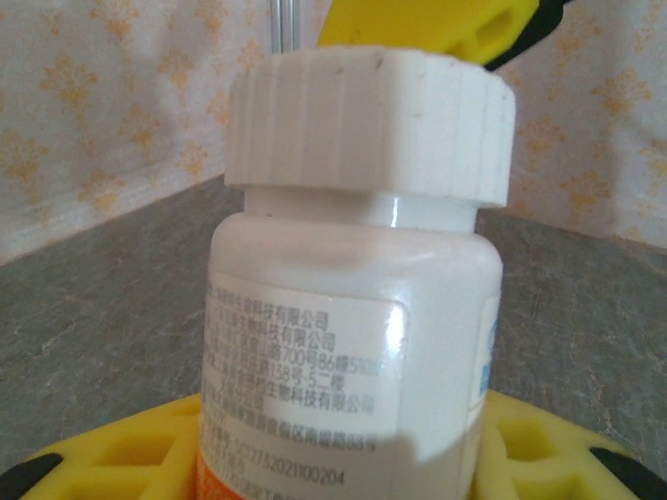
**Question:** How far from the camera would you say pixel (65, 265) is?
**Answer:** 42.1 cm, roughly.

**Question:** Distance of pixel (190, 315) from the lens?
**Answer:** 36.0 cm, roughly.

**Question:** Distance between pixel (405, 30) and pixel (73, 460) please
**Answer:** Roughly 11.5 cm.

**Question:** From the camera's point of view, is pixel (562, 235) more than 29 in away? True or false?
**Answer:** false

